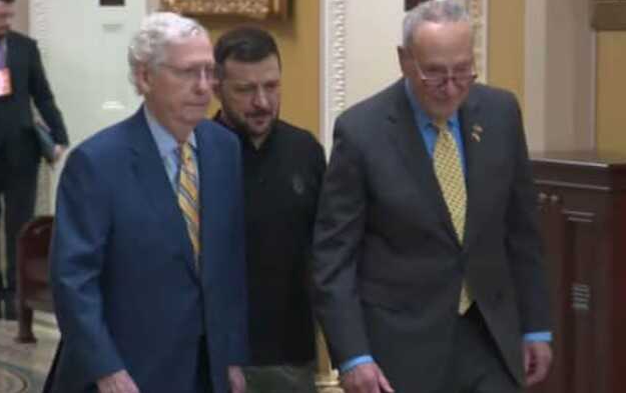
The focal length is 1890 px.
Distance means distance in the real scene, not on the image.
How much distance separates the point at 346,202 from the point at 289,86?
5.70 metres

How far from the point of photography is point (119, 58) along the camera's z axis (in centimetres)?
1158

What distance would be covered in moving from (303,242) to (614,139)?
3425 mm

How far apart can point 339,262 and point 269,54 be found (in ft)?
2.01

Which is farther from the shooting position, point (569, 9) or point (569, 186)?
point (569, 9)

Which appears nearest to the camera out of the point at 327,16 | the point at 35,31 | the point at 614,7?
the point at 614,7

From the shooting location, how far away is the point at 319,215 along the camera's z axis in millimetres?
4375

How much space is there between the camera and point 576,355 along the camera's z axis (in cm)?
665

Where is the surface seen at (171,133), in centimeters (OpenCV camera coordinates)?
(-32, -14, 424)

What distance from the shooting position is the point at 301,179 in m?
4.66

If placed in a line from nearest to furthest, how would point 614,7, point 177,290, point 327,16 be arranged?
point 177,290 → point 614,7 → point 327,16

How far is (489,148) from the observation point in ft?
14.5

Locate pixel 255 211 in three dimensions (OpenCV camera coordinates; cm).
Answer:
(-14, 4, 464)

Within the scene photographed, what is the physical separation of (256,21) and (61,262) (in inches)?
236

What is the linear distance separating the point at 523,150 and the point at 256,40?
2.29ft

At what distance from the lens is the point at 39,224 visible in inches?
391

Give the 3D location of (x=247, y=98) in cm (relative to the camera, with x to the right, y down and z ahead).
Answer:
(-16, -24, 459)

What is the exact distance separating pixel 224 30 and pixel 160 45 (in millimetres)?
6122

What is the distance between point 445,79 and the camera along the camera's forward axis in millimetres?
4235

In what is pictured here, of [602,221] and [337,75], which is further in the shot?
[337,75]

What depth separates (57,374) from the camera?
4.27m

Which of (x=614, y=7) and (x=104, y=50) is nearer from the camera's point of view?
(x=614, y=7)

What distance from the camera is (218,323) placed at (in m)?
4.24
